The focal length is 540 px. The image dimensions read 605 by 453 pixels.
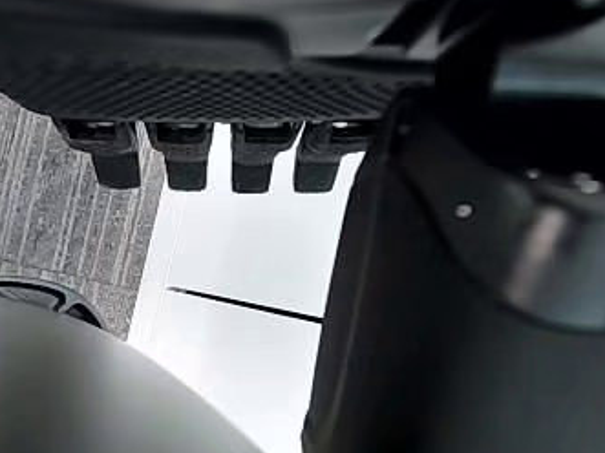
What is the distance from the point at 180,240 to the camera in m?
0.569

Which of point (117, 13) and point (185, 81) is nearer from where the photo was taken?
point (117, 13)

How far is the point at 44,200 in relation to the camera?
0.566 metres

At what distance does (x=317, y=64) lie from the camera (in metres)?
0.065

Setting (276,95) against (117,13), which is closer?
(117,13)

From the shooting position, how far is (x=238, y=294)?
0.439 m

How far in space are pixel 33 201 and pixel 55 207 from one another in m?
0.023

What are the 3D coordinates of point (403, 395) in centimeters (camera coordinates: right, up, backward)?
(1.0, -1.7, -5.7)

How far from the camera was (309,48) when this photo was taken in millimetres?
60

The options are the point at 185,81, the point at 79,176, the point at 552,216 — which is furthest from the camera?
the point at 79,176

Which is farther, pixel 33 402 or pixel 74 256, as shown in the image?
pixel 74 256

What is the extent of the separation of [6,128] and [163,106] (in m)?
0.543

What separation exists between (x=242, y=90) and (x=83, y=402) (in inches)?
1.89

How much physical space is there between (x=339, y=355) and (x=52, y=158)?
576 millimetres

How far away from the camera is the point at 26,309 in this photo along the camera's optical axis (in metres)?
0.085

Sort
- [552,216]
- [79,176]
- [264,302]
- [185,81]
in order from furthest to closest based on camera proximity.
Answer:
[79,176] > [264,302] > [185,81] > [552,216]

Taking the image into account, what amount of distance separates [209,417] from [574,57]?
54 millimetres

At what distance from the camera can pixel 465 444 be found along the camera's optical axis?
0.054m

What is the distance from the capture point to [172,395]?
0.222ft

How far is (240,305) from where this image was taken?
0.432 m

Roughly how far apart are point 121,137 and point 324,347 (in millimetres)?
74

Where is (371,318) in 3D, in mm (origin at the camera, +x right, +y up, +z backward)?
(8, -10, -61)

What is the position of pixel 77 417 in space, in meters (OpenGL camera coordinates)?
(-0.025, -0.022, -0.058)
